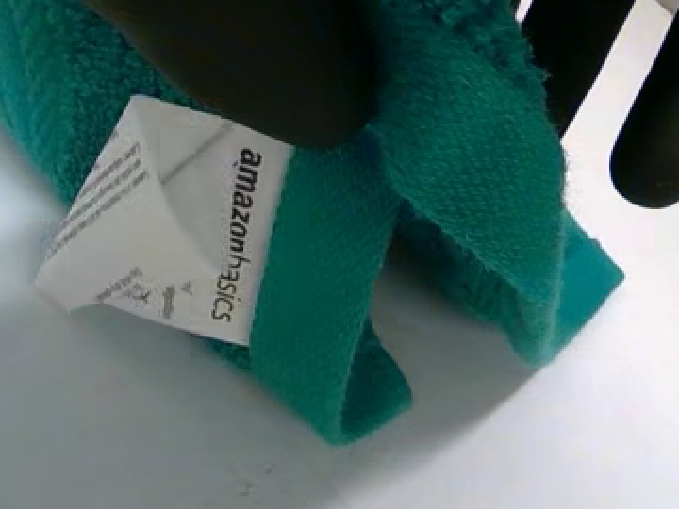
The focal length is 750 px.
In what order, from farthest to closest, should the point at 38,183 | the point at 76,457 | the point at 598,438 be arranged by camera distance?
the point at 598,438
the point at 38,183
the point at 76,457

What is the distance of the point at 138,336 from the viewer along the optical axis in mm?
160

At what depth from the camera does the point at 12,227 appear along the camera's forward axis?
0.526 ft

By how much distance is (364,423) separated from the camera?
168 millimetres

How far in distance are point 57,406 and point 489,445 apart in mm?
100

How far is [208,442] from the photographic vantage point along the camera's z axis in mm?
154

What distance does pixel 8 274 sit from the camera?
0.154 meters

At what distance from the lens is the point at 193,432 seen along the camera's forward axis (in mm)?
154

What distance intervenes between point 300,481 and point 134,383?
0.127ft

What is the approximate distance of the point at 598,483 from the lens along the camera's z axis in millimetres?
198

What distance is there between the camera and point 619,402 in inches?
8.73

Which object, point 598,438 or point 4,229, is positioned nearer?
point 4,229

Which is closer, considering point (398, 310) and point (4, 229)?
point (4, 229)

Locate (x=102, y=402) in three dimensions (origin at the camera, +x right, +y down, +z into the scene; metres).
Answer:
(-0.044, 0.027, 0.149)

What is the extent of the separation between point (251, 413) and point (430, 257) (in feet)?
0.241

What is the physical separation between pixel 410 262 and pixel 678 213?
174mm

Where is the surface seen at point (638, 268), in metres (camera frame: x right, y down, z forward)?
(0.114, 0.006, 0.274)

